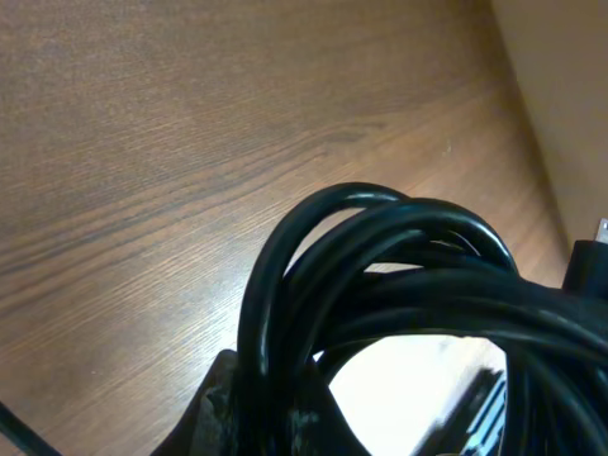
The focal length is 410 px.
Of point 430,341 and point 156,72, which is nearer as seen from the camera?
point 156,72

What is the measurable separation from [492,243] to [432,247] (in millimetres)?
15

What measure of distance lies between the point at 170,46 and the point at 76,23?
2.49 inches

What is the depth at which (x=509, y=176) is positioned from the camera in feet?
2.05

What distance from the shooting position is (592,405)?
0.09m

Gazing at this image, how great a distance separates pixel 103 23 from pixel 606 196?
74.6 cm

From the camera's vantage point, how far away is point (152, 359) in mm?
259

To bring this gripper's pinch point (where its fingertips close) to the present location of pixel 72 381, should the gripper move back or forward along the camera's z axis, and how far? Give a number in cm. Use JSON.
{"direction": "forward", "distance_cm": 13.3}

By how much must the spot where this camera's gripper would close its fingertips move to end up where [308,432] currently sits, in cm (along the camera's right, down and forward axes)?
(0.9, -0.3, -3.3)

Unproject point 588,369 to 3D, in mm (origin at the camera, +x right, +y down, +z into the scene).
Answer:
(58, 29, 87)

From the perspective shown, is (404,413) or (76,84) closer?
(76,84)

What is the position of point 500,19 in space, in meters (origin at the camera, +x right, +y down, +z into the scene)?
(0.311, -0.331, 0.672)

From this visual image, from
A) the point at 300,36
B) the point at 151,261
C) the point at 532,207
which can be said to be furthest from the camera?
the point at 532,207

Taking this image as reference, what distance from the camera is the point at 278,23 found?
14.37 inches

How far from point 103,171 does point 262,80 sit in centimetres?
15.9

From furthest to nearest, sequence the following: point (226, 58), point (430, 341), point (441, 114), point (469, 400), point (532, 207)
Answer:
point (532, 207) > point (441, 114) > point (469, 400) > point (430, 341) > point (226, 58)

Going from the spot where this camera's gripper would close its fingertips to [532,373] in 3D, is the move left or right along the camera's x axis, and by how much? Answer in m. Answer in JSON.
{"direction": "right", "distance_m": 0.057}

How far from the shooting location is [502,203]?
596mm

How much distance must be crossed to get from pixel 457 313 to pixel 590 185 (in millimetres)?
747

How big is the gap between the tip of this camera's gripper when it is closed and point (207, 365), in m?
0.21

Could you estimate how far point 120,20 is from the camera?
0.27 metres

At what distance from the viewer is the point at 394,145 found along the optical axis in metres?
0.45

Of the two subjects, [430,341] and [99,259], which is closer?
[99,259]

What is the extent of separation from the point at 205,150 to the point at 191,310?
0.387 ft

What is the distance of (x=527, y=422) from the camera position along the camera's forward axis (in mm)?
95

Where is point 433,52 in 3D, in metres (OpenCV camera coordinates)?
(0.163, -0.221, 0.530)

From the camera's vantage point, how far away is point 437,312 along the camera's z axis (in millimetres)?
85
